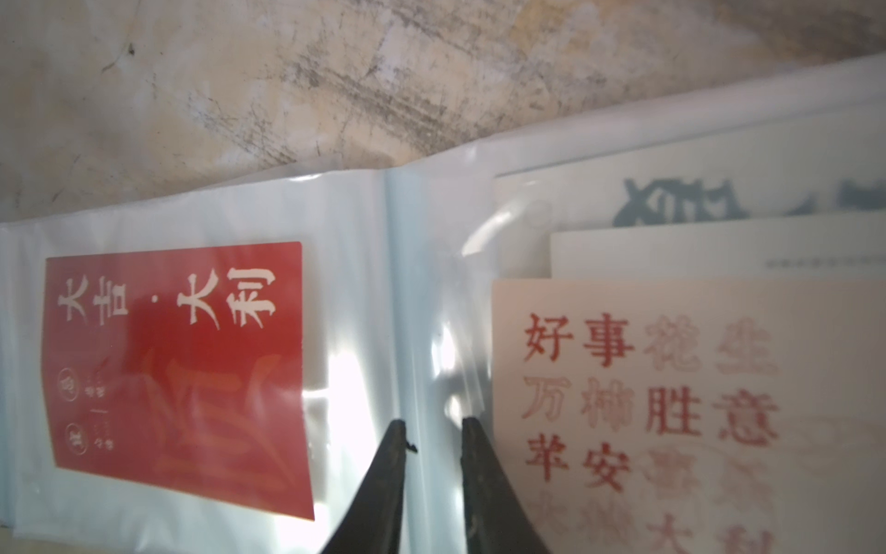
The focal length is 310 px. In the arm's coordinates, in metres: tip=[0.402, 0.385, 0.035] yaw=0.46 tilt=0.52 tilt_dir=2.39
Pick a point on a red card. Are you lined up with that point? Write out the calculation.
Red card: pixel (173, 329)
Going straight down, the gripper lands at: (436, 436)
Offset right in the picture ≈ -0.105 m
Offset up in the picture ≈ 0.026 m
Picture right, in the arm's axes = (cos(yaw), sin(yaw)) = (cos(0.46), sin(0.46)) = (0.896, 0.444)
Picture up, in the arm's axes = (-sin(yaw), cos(yaw)) = (-0.444, 0.896)
Move = offset right · picture right + offset up · picture up = -0.105 · (0.896, 0.444) + 0.026 · (-0.444, 0.896) = (-0.106, -0.023) m
New position = tip + move = (0.402, 0.385) + (-0.106, -0.023) = (0.296, 0.362) m
Distance to move = √((-0.106)² + (-0.023)²) = 0.108 m
Lined up (within 0.02 m)? 0.108 ≥ 0.02, so no
